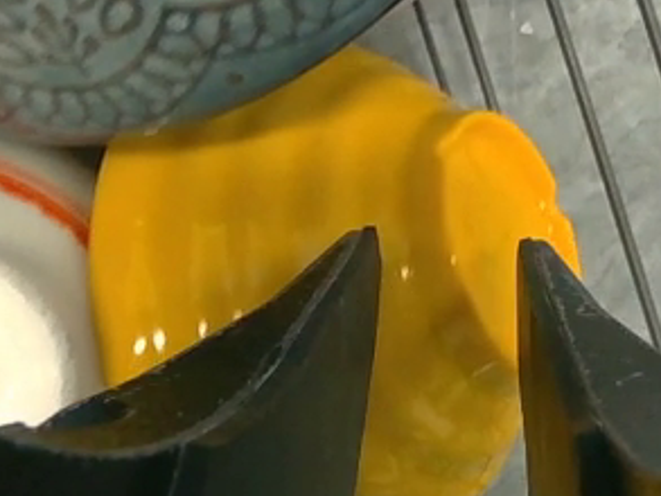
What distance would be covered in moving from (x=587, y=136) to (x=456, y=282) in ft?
0.54

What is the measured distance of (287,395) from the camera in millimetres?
86

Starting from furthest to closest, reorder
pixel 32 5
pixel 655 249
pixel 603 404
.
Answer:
pixel 655 249 > pixel 32 5 > pixel 603 404

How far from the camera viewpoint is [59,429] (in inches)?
3.06

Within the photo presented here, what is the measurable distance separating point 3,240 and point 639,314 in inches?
8.51

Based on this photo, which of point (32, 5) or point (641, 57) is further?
point (641, 57)

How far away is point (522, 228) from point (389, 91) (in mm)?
37

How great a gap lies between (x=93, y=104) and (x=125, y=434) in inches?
2.96

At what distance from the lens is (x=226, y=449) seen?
6.7cm

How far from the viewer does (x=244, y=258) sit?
160mm

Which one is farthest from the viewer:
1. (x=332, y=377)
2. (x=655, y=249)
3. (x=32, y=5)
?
(x=655, y=249)

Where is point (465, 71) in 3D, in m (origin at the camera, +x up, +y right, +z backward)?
(0.056, 0.043, -0.275)

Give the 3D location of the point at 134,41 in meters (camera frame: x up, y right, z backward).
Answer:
(0.029, -0.027, -0.125)

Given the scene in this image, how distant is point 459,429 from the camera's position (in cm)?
16.4

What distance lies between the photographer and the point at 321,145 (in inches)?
6.43

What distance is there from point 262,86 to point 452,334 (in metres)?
0.06

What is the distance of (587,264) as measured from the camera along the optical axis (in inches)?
11.39

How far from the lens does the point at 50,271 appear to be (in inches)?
6.11

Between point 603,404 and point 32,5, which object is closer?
point 603,404

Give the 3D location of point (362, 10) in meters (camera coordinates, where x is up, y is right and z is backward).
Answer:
(0.031, 0.004, -0.114)

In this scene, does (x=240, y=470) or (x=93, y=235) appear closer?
(x=240, y=470)

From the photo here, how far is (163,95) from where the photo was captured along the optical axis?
13.1cm

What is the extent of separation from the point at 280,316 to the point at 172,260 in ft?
0.18
